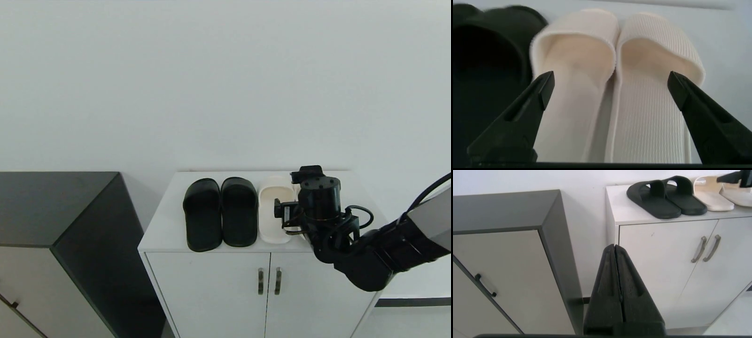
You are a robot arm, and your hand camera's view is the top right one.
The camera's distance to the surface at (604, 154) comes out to 18cm.
